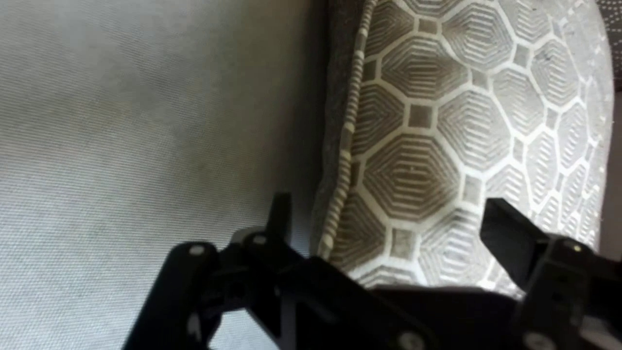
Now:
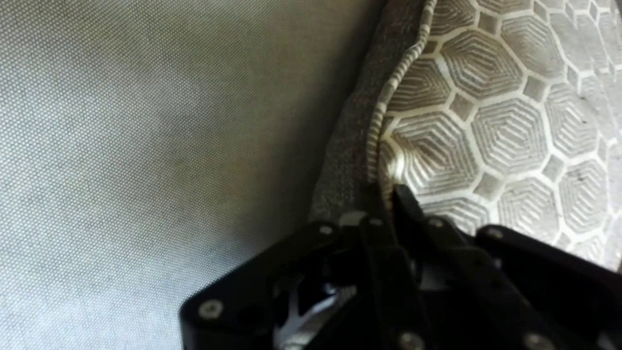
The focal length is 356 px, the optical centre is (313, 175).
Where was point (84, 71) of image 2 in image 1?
[98, 114]
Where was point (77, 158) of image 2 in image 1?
[118, 187]
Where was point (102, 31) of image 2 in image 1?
[100, 76]
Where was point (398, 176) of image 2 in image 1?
moved
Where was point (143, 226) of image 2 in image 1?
[191, 229]
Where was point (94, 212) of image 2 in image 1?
[147, 228]
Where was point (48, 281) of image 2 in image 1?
[133, 295]
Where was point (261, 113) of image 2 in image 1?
[253, 104]
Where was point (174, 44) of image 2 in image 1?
[161, 68]
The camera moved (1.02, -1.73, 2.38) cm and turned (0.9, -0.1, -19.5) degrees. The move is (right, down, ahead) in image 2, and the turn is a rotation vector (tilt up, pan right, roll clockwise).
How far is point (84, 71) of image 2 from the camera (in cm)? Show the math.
Same point in image 1: (98, 114)
Lens distortion: small
Without the rotation = (98, 114) rotated by (-0.9, 0.1, 19.5) degrees = (131, 52)
Shift in x = 131 - 84 = 47 px
Pixels from centre = 131 - 313 = -182 px
Depth = (focal length * move right - pixels from centre * move ahead) / shift = (356 * 1.02 - (-182) * 2.38) / 47 = (363.12 - (-433.16)) / 47 = 796.28 / 47 = 16.9 cm
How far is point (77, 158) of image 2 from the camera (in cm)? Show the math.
Same point in image 1: (118, 187)
Lens distortion: small
Without the rotation = (118, 187) rotated by (-0.9, 0.1, 19.5) degrees = (125, 127)
Shift in x = 125 - 77 = 48 px
Pixels from centre = 125 - 313 = -188 px
Depth = (focal length * move right - pixels from centre * move ahead) / shift = (356 * 1.02 - (-188) * 2.38) / 48 = (363.12 - (-447.44)) / 48 = 810.56 / 48 = 16.9 cm
